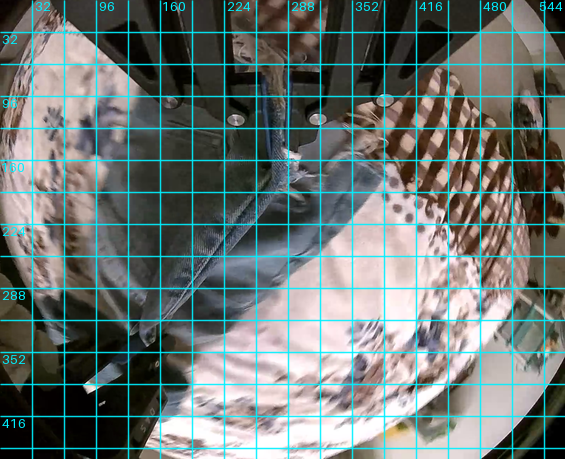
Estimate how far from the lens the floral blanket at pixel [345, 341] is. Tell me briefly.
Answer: The camera is 12.9 in from the floral blanket at pixel [345, 341].
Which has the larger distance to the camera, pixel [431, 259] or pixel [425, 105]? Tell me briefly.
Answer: Looks like pixel [431, 259].
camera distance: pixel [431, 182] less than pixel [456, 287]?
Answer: yep
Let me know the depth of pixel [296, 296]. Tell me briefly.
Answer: Maybe 11.6 in.
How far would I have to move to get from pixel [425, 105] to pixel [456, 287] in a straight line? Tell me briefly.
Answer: About 13.6 in.
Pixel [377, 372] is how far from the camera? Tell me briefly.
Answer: Pixel [377, 372] sits about 14.5 in away.
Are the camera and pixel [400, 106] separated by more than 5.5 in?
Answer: yep
